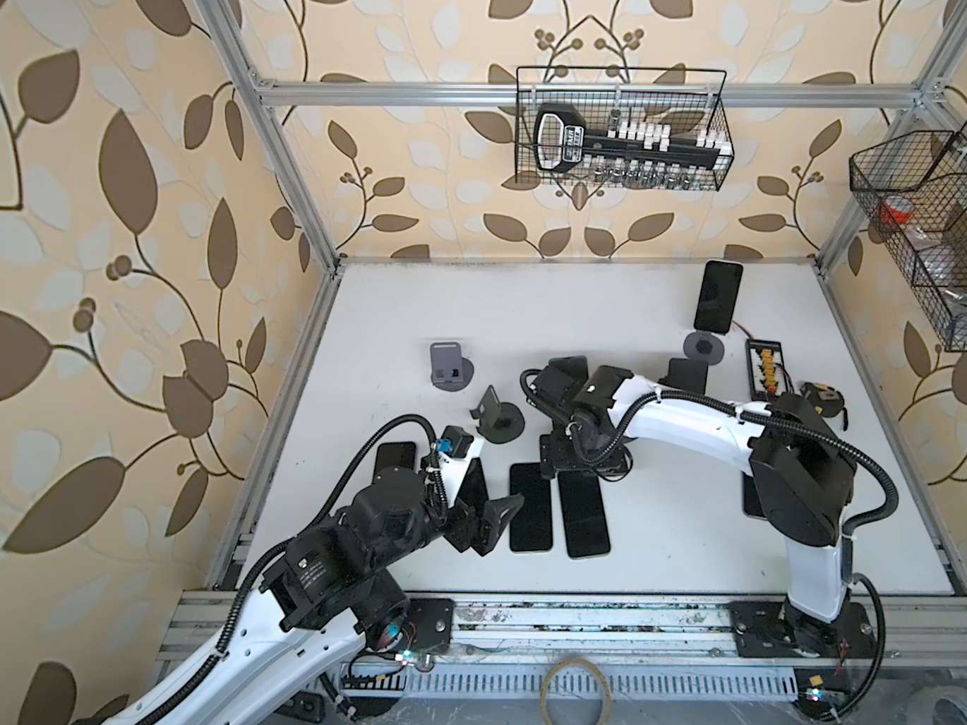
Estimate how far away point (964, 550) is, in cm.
85.7
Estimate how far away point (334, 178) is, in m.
1.11
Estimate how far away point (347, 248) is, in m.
1.26
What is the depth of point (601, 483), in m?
0.89
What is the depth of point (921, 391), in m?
0.96
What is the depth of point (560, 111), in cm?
82.2
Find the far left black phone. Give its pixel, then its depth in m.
(387, 453), 0.934 m
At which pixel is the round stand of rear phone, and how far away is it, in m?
(706, 346), 1.074 m
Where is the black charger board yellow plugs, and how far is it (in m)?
(768, 375), 1.009 m
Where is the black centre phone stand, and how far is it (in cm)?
(577, 365), 90.8 cm
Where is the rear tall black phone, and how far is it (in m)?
(714, 311), 0.996 m
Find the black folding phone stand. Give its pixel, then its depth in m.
(683, 373), 0.915 m
